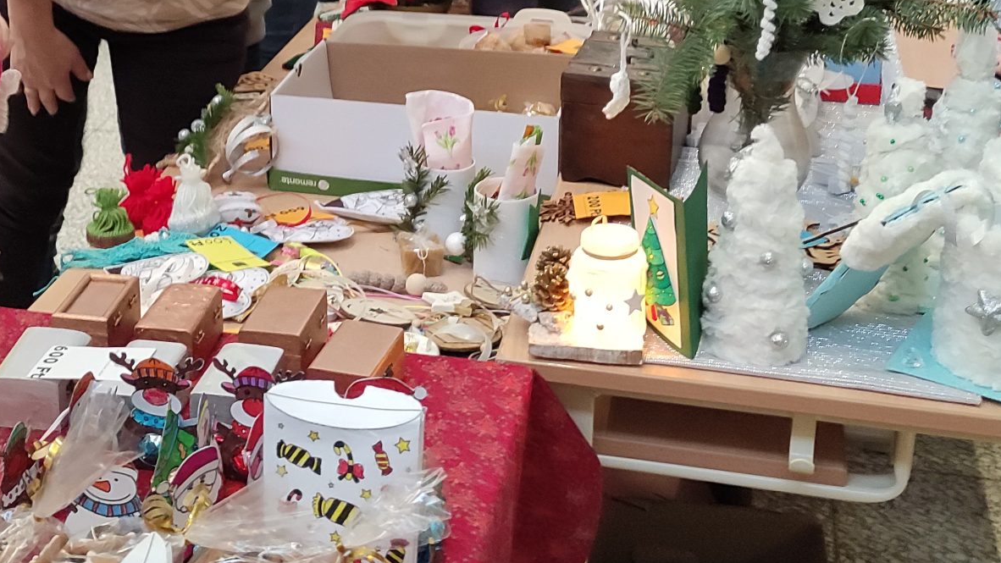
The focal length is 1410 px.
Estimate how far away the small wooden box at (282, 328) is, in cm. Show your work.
Endpoints: (326, 293), (283, 366)
True size ≈ 8.0 cm
Size in pixels = √((326 − 283)² + (366 − 293)²) = 85 px
Distance = focal length × true size ÷ size in pixels = 1410 × 8.0 ÷ 85 = 132.7 cm
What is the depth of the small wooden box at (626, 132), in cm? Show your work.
Endpoints: (613, 31), (613, 184)
True size ≈ 20.9 cm
Size in pixels = 184 − 31 = 153 px
Distance = focal length × true size ÷ size in pixels = 1410 × 20.9 ÷ 153 = 192.6 cm
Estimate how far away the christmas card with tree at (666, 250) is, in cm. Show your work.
Endpoints: (632, 167), (691, 356)
True size ≈ 21.8 cm
Size in pixels = √((691 − 632)² + (356 − 167)²) = 198 px
Distance = focal length × true size ÷ size in pixels = 1410 × 21.8 ÷ 198 = 155.2 cm
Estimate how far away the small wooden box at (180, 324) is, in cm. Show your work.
Endpoints: (136, 324), (222, 323)
True size ≈ 8.2 cm
Size in pixels = √((222 − 136)² + (324 − 323)²) = 86 px
Distance = focal length × true size ÷ size in pixels = 1410 × 8.2 ÷ 86 = 134.4 cm
